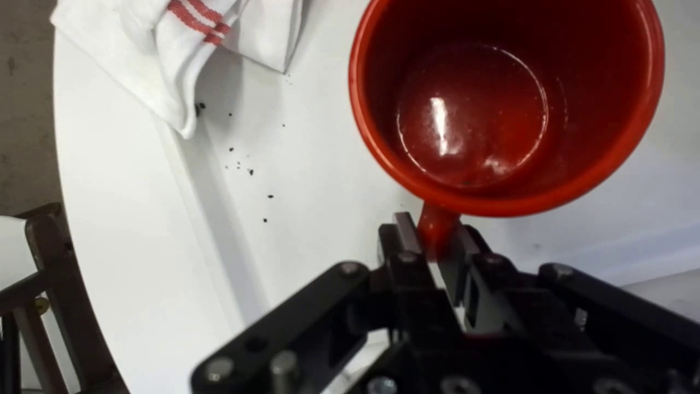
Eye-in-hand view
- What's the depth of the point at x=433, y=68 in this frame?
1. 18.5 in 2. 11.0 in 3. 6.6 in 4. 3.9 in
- 3.
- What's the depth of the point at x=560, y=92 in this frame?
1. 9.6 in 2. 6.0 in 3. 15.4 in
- 2.
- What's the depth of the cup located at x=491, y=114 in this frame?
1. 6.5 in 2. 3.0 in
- 1.
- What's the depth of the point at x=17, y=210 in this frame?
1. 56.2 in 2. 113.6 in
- 1.
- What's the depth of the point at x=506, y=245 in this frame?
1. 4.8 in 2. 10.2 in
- 2.
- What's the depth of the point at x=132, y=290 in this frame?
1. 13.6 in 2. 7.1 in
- 1.
